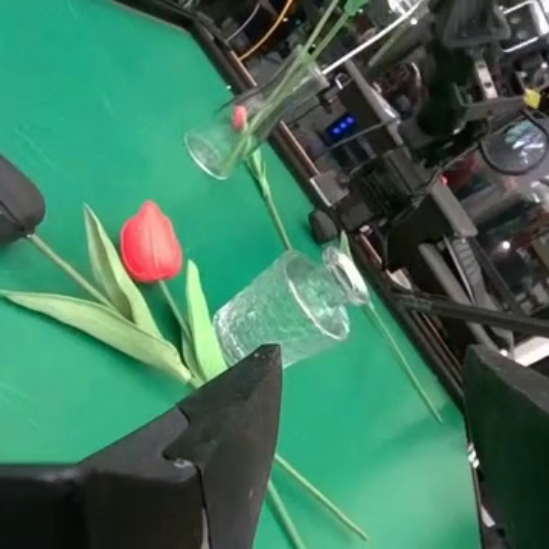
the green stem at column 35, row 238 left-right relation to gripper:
Left.
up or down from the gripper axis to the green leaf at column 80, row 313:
Down.
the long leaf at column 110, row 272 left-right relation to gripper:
Left.
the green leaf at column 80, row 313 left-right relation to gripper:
Left.
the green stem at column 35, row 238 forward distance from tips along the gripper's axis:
14.4 centimetres.
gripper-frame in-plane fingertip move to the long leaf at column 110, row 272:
Left by 11.9 centimetres / down by 3.1 centimetres.
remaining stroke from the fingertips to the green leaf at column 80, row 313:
12.8 centimetres.
